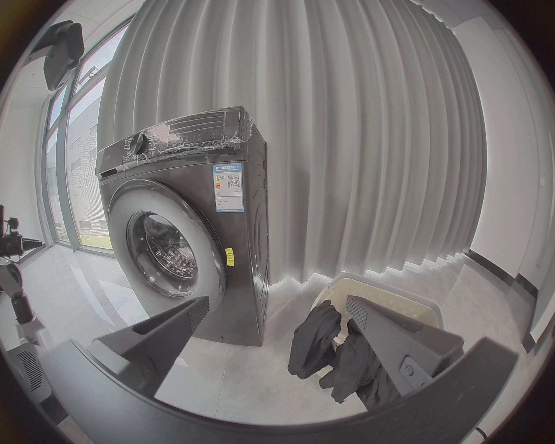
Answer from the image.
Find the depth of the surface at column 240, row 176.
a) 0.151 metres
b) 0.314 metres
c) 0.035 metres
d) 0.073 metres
b)
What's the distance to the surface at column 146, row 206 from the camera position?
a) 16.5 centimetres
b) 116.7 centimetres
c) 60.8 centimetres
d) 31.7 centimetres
d)
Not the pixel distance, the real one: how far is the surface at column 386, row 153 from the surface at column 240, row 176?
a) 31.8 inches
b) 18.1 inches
a)
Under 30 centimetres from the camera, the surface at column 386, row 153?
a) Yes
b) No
b)
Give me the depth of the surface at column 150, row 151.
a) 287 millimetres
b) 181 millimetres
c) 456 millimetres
a)
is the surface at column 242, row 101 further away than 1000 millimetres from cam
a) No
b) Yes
a)
